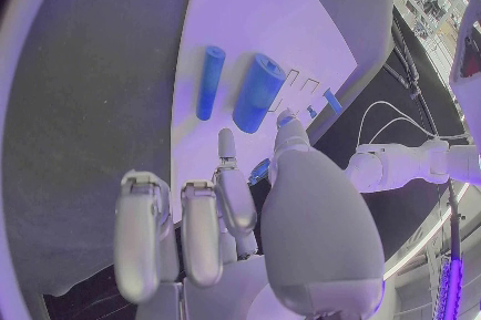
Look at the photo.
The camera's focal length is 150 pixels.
I'd like the distance from the camera to the thick blue cylinder. A rough figure will do. Use a full sentence.

The thick blue cylinder has a depth from the camera of 0.13 m.

What would you say the width of the thick blue cylinder is? A rough figure will do. Use a full sentence.

The real-world width of the thick blue cylinder is close to 0.03 m.

